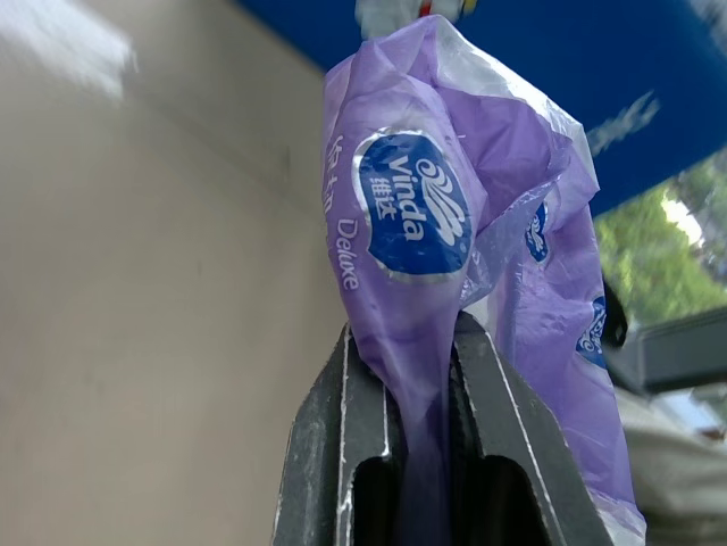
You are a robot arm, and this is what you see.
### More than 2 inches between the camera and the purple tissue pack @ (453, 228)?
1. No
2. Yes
2

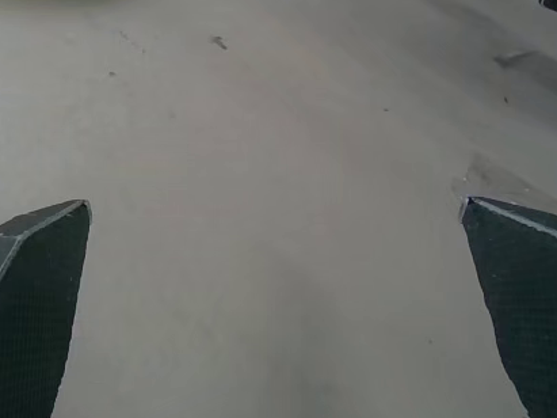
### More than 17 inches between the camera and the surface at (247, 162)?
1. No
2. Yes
1

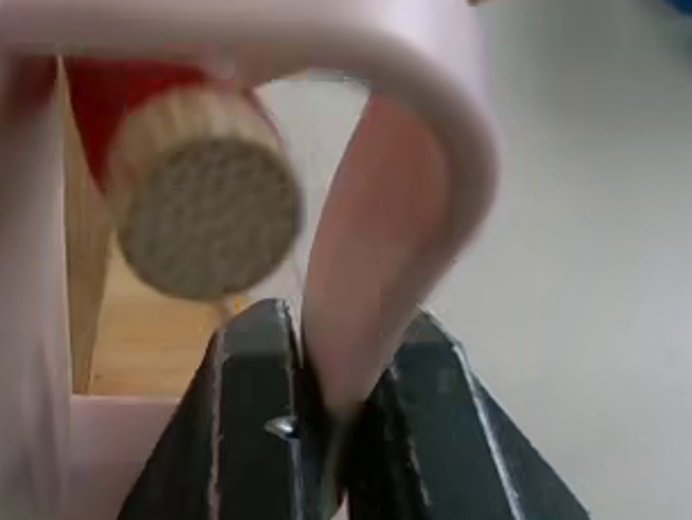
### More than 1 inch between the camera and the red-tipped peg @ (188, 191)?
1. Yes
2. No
1

